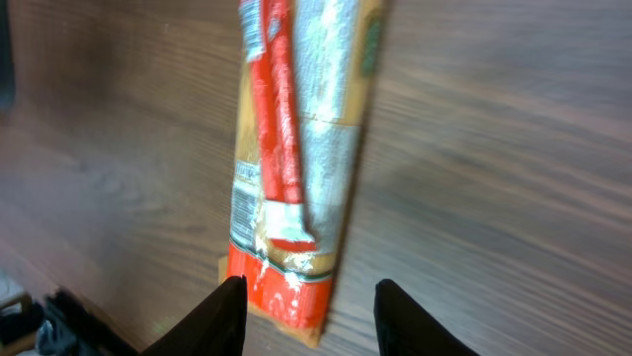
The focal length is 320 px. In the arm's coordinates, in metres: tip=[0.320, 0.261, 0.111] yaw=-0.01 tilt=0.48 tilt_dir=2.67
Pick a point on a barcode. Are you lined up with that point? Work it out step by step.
Barcode: at (244, 192)
Where the gripper would land: (395, 195)
Error right in the picture ≈ -0.096 m
Error up in the picture ≈ -0.003 m
Picture right, in the arm's axes = (cos(yaw), sin(yaw)) = (cos(-0.01), sin(-0.01)) = (1.000, -0.010)
Picture up, in the arm's axes = (-sin(yaw), cos(yaw)) = (0.010, 1.000)
Move = error right · picture right + error up · picture up = -0.096 · (1.000, -0.010) + (-0.003) · (0.010, 1.000) = (-0.096, -0.002) m
Goal = tip + move = (0.320, 0.261) + (-0.096, -0.002) = (0.224, 0.259) m
Distance to move = √((-0.096)² + (-0.002)²) = 0.096 m
Lined up (within 0.02 m)? 0.096 ≥ 0.02, so no
